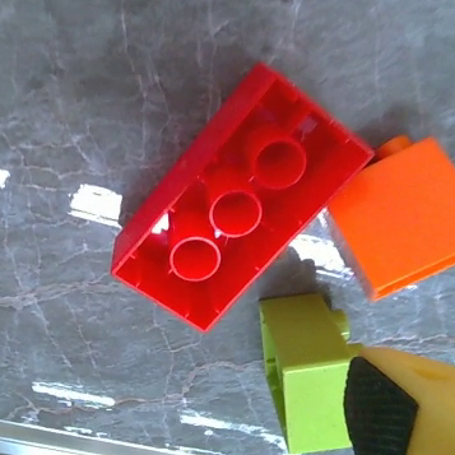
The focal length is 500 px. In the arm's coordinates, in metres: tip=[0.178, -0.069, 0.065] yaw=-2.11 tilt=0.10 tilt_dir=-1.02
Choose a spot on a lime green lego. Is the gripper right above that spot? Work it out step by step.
Lime green lego: at (306, 349)
Spot straight below the gripper: (156, 259)
Offset right in the image ≈ 0.040 m
Offset up in the image ≈ -0.025 m
Image right, in the arm's axes = (cos(yaw), sin(yaw)) = (cos(-2.11), sin(-2.11)) = (-0.513, -0.858)
Image up, in the arm's axes = (-sin(yaw), cos(yaw)) = (0.858, -0.513)
Move = offset right × image right + offset up × image up = 0.040 × (-0.513, -0.858) + (-0.025) × (0.858, -0.513) = (-0.042, -0.021) m
New position = tip + move = (0.178, -0.069) + (-0.042, -0.021) = (0.136, -0.090) m
Distance to move = √((-0.042)² + (-0.021)²) = 0.047 m
Lined up (within 0.02 m)? 0.047 ≥ 0.02, so no
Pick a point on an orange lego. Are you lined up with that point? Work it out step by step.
Orange lego: at (411, 218)
Spot straight below the gripper: (156, 259)
Offset right in the image ≈ 0.062 m
Offset up in the image ≈ 0.013 m
Image right, in the arm's axes = (cos(yaw), sin(yaw)) = (cos(-2.11), sin(-2.11)) = (-0.513, -0.858)
Image up, in the arm's axes = (-sin(yaw), cos(yaw)) = (0.858, -0.513)
Move = offset right × image right + offset up × image up = 0.062 × (-0.513, -0.858) + 0.013 × (0.858, -0.513) = (-0.021, -0.060) m
New position = tip + move = (0.178, -0.069) + (-0.021, -0.060) = (0.157, -0.129) m
Distance to move = √((-0.021)² + (-0.060)²) = 0.064 m
Lined up (within 0.02 m)? 0.064 ≥ 0.02, so no
